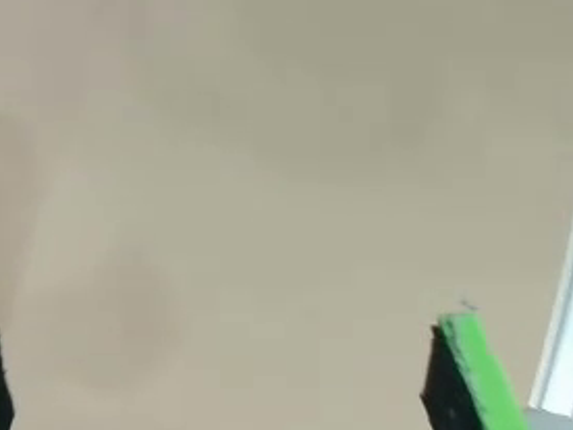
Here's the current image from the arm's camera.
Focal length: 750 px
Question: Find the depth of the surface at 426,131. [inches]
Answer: 15.1 inches

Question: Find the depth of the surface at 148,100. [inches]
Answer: 14.6 inches

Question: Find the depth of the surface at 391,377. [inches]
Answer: 14.3 inches

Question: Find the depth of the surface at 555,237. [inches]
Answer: 15.0 inches

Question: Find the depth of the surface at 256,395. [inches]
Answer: 14.0 inches

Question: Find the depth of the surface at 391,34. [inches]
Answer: 15.3 inches

